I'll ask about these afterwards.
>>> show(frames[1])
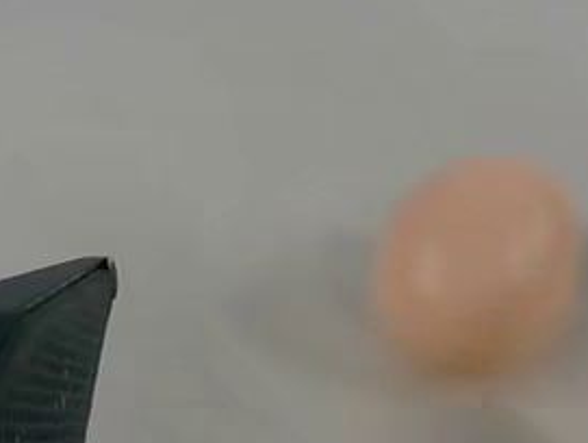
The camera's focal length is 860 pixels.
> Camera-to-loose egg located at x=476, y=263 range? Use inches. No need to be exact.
6 inches
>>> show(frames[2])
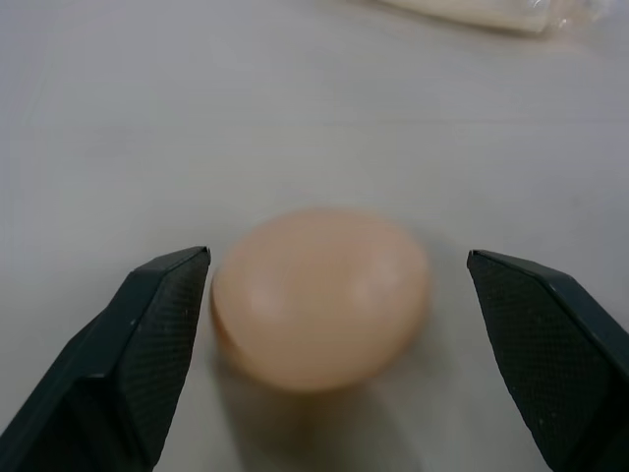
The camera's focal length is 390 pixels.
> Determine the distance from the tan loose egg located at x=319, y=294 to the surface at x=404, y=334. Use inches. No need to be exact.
1 inch
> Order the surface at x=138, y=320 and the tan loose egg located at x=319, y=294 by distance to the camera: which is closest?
The surface at x=138, y=320
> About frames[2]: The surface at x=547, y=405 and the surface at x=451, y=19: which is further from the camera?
The surface at x=451, y=19
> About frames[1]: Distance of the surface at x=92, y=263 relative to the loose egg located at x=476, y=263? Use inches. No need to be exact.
3 inches
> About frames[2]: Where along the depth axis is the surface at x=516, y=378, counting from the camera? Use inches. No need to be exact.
3 inches
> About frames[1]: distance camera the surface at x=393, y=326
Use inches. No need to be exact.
7 inches
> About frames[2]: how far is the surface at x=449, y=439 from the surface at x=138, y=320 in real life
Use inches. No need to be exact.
3 inches
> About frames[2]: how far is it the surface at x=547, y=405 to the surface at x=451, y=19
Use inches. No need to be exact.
10 inches
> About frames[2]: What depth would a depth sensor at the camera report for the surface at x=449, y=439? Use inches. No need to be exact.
3 inches
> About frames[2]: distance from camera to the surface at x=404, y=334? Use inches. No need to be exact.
4 inches
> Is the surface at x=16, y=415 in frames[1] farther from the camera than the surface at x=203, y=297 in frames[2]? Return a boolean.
False
